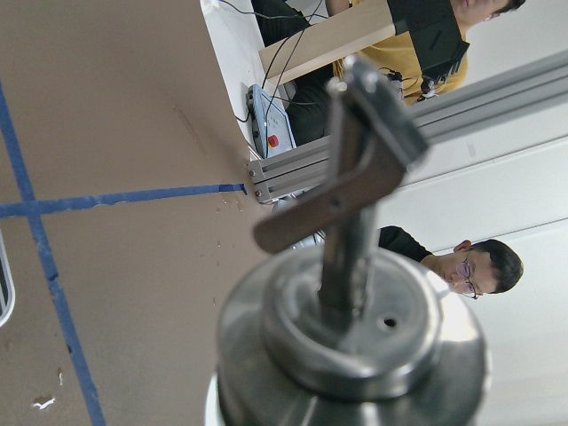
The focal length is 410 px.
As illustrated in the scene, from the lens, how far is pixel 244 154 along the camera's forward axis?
63.7 cm

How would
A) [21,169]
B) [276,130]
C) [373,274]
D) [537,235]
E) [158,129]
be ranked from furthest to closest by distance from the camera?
[537,235], [276,130], [158,129], [21,169], [373,274]

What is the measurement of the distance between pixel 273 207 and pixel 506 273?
1.042 m

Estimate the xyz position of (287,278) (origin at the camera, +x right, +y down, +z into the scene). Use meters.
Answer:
(0.001, 0.024, 0.145)

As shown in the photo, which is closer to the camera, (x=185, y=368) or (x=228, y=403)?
(x=228, y=403)

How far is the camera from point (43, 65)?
1.062ft

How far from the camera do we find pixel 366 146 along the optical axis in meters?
0.108

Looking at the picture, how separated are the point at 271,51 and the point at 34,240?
3.642ft

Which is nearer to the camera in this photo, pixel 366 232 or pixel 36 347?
pixel 366 232

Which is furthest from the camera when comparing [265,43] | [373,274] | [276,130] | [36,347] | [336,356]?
[265,43]

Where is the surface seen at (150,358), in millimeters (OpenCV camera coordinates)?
(-111, 122, 339)

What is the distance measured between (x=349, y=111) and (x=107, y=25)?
403 millimetres

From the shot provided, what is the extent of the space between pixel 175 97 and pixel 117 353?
12.41 inches

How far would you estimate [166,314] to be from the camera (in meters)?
0.372

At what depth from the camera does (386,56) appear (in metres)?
1.626

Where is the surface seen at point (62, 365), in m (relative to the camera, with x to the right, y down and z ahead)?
(-0.144, 0.100, 0.266)

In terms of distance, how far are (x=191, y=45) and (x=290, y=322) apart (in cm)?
55.2

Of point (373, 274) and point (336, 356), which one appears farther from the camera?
point (373, 274)

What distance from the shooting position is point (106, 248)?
330 millimetres

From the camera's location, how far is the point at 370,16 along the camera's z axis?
1.174 metres

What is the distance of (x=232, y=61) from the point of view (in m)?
1.027

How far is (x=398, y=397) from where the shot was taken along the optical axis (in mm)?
120

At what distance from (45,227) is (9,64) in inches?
4.83
